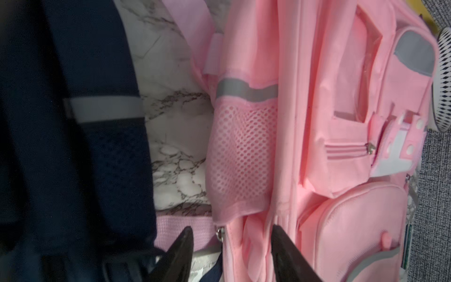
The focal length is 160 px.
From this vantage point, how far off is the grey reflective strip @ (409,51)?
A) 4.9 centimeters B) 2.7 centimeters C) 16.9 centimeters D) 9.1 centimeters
C)
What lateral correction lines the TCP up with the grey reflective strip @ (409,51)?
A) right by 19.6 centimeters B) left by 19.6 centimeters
A)
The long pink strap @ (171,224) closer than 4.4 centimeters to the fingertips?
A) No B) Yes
A)
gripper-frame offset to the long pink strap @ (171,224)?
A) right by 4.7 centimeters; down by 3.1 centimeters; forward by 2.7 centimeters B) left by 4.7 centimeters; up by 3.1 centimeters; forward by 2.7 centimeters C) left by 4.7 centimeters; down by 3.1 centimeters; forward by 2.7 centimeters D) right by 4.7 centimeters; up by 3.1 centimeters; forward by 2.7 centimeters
C)
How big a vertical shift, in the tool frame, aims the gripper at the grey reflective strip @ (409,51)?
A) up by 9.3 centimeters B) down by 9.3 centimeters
A)
